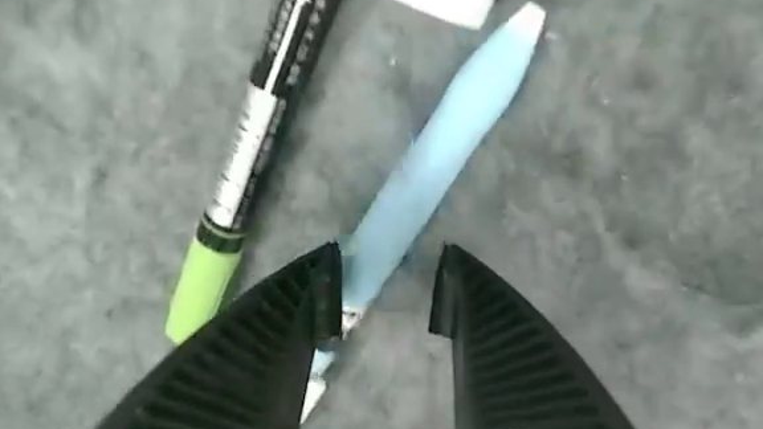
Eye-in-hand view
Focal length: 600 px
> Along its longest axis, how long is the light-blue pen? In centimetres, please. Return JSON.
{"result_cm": 7.2}
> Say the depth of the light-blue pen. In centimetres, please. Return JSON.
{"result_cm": 11.8}
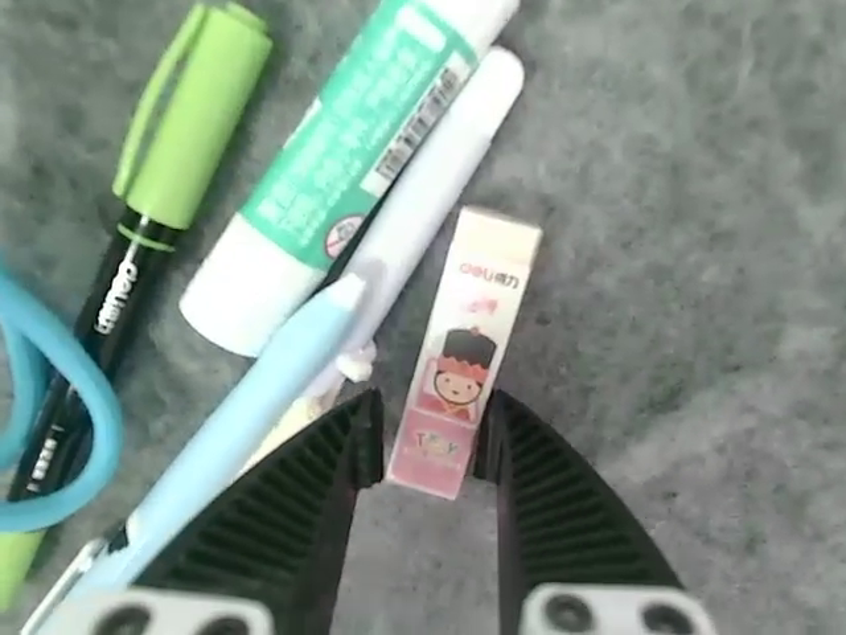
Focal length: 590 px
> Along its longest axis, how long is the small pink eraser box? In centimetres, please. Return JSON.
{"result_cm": 6.3}
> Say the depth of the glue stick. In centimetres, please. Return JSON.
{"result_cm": 10.9}
